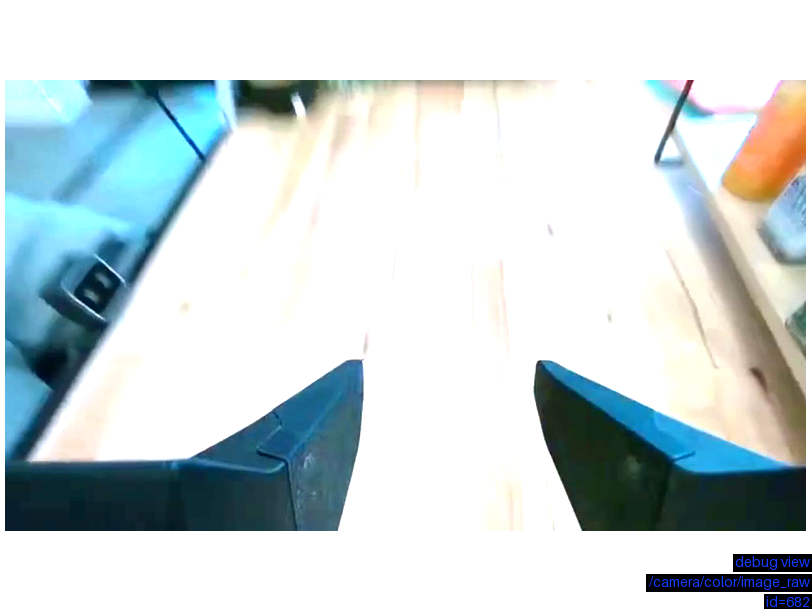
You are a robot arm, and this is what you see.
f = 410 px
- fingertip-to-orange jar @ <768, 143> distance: 35.3 centimetres.
